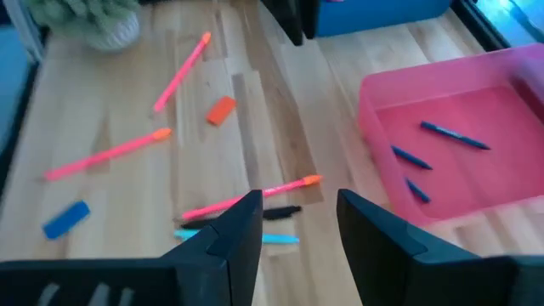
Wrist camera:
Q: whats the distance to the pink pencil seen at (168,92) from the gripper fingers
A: 0.378 m
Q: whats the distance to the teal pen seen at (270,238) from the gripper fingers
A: 0.224 m
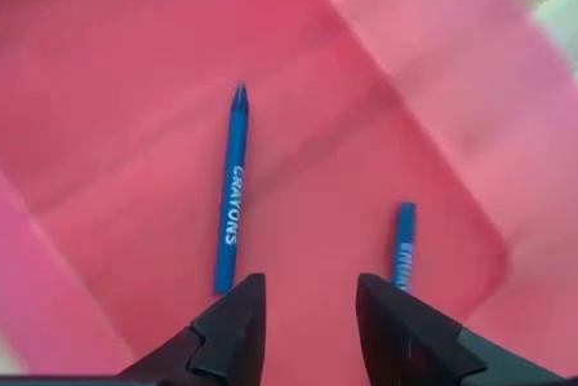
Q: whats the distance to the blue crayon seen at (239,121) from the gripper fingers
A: 0.095 m
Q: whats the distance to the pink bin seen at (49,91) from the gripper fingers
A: 0.140 m
